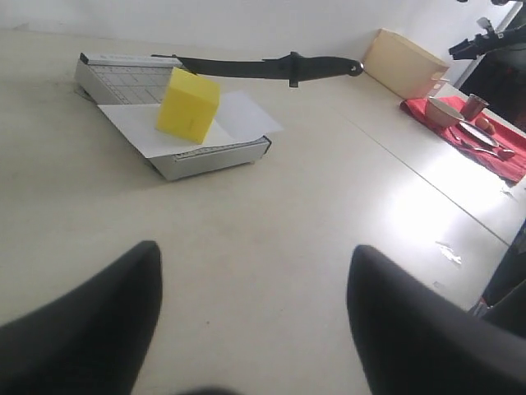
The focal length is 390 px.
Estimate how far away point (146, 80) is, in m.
0.57
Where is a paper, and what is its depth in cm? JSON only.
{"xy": [242, 121], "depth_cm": 58.0}
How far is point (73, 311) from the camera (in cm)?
7.6
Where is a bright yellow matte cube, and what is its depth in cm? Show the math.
Location: (191, 102)
Endpoints: (178, 137), (199, 76)
Size in the image = sqrt((199 - 178)^2 + (137 - 76)^2) = 65 px
Actual size: about 8.1 cm
Depth = focal length * actual size / size in the image = 390 * 8.1 / 65 = 48.6 cm
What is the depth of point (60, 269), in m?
0.33
